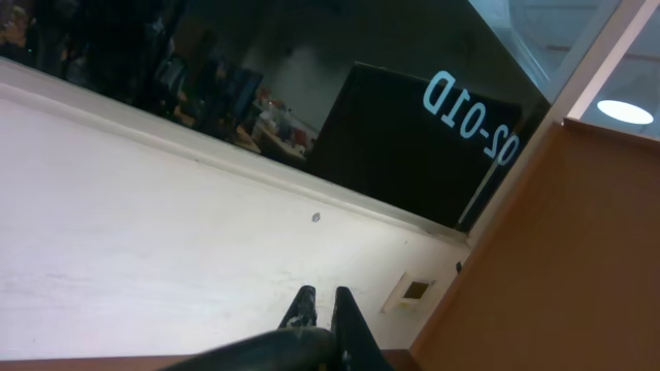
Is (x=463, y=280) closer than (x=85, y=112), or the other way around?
(x=85, y=112)

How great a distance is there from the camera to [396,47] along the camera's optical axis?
61.2 centimetres

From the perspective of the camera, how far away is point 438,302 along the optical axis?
981 millimetres

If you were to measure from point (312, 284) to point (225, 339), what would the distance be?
19.7cm

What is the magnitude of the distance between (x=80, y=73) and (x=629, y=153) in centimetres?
104.2

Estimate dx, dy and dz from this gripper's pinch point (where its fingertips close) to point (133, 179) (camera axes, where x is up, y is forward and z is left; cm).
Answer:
(4.2, 34.7, 26.1)

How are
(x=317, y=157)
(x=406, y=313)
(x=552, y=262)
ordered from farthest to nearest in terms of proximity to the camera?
(x=406, y=313) → (x=552, y=262) → (x=317, y=157)

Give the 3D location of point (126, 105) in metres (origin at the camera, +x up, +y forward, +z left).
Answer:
(0.107, 0.439, 0.271)

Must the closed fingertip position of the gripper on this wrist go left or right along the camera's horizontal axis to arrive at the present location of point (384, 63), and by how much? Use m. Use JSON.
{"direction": "right", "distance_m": 0.099}

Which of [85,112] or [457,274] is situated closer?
[85,112]

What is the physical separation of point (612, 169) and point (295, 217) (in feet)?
2.42

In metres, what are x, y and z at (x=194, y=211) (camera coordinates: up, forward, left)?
(-0.038, 0.502, 0.205)

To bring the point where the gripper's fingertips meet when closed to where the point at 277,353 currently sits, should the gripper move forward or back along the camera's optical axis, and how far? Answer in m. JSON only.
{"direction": "back", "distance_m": 0.040}

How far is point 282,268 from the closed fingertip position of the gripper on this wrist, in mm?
560

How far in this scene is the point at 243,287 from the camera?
2.000 feet

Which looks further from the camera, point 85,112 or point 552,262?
point 552,262

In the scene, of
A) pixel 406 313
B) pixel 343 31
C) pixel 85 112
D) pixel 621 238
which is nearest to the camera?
pixel 85 112

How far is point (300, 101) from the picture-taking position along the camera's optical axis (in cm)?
57.2

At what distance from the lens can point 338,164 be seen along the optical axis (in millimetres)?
660

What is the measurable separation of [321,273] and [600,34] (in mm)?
923

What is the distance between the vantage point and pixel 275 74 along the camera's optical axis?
0.53 metres

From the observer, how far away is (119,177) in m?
0.43

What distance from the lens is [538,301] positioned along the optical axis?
809 millimetres

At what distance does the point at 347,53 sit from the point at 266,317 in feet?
1.73

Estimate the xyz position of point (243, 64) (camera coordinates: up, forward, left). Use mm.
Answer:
(185, 506, 132)

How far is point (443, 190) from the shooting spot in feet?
2.79

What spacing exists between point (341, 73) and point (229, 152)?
0.779 ft
